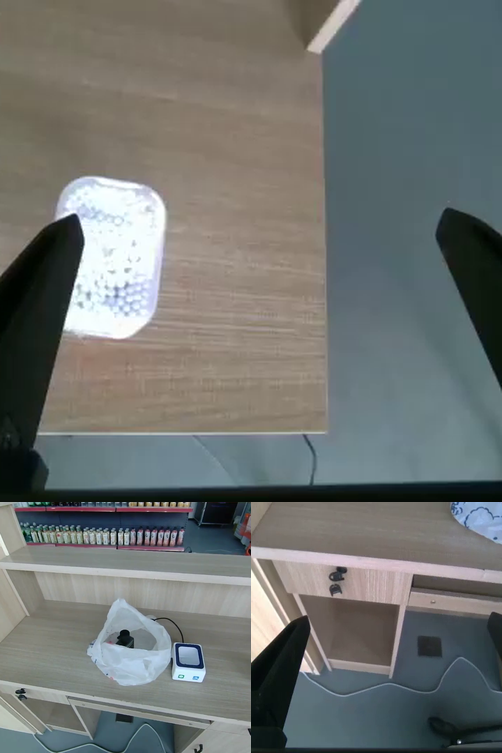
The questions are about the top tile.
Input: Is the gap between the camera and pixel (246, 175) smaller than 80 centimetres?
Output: yes
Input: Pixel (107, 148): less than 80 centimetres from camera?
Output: yes
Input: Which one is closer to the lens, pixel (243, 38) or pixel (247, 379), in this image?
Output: pixel (247, 379)
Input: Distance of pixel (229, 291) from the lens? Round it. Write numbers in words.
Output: thirty-five centimetres
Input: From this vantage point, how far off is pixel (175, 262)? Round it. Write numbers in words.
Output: thirty-four centimetres
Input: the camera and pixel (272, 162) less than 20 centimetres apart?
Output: no
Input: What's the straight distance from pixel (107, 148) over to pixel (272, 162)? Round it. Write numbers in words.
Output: fourteen centimetres
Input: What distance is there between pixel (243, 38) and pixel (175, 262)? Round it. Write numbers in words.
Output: twenty-two centimetres
